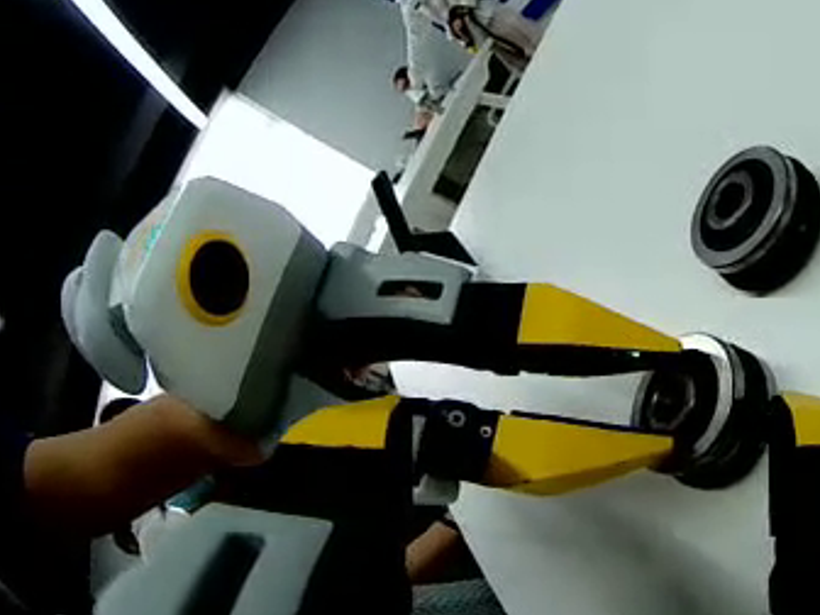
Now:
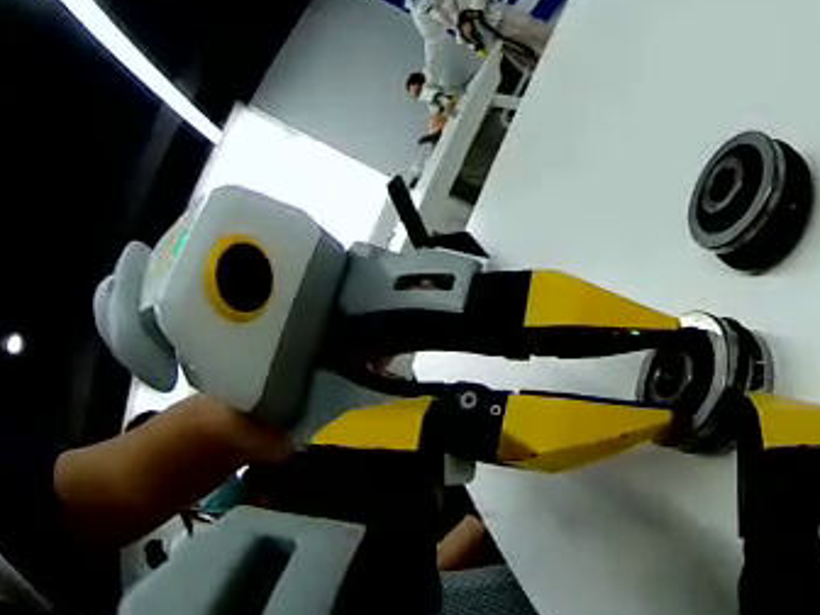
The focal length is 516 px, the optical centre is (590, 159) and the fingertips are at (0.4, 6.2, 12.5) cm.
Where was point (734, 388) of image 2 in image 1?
[740, 411]
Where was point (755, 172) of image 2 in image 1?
[765, 189]
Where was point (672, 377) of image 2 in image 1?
[672, 401]
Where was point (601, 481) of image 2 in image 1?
[592, 507]
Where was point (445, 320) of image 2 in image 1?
[432, 332]
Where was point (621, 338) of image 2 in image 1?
[619, 358]
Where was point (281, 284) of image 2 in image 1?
[258, 286]
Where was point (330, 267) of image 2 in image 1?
[310, 268]
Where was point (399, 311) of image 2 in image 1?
[382, 318]
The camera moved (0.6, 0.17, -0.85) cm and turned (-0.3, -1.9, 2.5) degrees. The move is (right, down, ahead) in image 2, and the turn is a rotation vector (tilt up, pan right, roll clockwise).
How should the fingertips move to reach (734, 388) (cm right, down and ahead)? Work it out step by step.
Match in image 1: (740, 411)
Lens distortion: too large to triangulate
Estimated depth ≈ 12.3 cm
Right of the camera ≈ 3.8 cm
Down from the camera ≈ 6.0 cm
Offset = (right, down, depth) − fingertips = (3.8, 6.0, 12.3) − (0.4, 6.2, 12.5) = (3.4, -0.2, -0.2) cm
Between the fingers? maybe
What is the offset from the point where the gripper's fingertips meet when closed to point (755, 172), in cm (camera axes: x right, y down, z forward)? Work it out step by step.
Match in image 1: (765, 189)
Lens distortion: small
Corrected for the turn = (765, 189) rotated by (0.3, 1.9, -2.5) degrees = (785, 179)
Parallax in x = 785 − 755 = 30 px
Pixels from centre = 785 − 590 = 195 px
Depth = (focal length × move right − pixels from centre × move ahead) ÷ parallax = (516 × 0.6 − 195 × (-0.85)) ÷ 30 = (309.6 − (-165.75)) ÷ 30 = 475.35 ÷ 30 = 15.8 cm
Right of the camera = (x − centre x) × depth ÷ focal length = (755 − 590) × 15.8 ÷ 516 = 5.1 cm
Down from the camera = (y − centre y) × depth ÷ focal length = (172 − 159) × 15.8 ÷ 516 = 0.4 cm
Offset = (right, down, depth) − fingertips = (5.1, 0.4, 15.8) − (0.4, 6.2, 12.5) = (4.7, -5.8, 3.3) cm
Between the fingers? no
